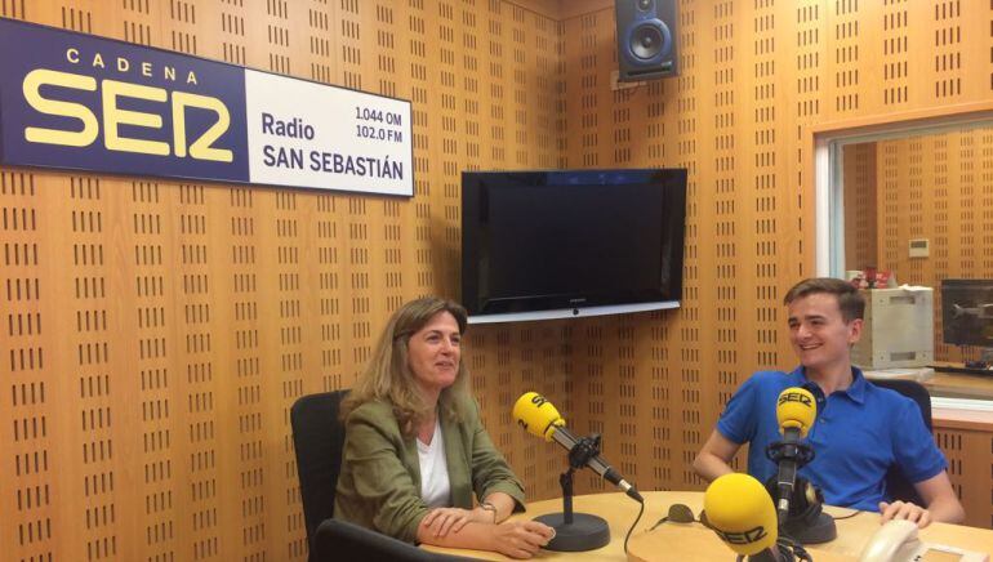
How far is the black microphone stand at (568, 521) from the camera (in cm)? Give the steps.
Opposite edges: (575, 438), (587, 551)
Actual size ≈ 28.4 cm
Size in the image = √((587 - 575)² + (551 - 438)²) = 114 px
Focal length ≈ 750 px
Distance from the camera = focal length · actual size / size in the image = 750 · 28.4 / 114 = 186.8 cm
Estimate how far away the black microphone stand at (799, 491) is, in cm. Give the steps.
Opposite edges: (781, 440), (814, 545)
Actual size ≈ 25.8 cm
Size in the image = √((814 - 781)² + (545 - 440)²) = 110 px
Distance from the camera = focal length · actual size / size in the image = 750 · 25.8 / 110 = 175.9 cm
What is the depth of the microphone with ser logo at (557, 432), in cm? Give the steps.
Opposite edges: (523, 394), (641, 502)
Actual size ≈ 39.9 cm
Size in the image = √((641 - 523)² + (502 - 394)²) = 160 px
Distance from the camera = focal length · actual size / size in the image = 750 · 39.9 / 160 = 187.0 cm
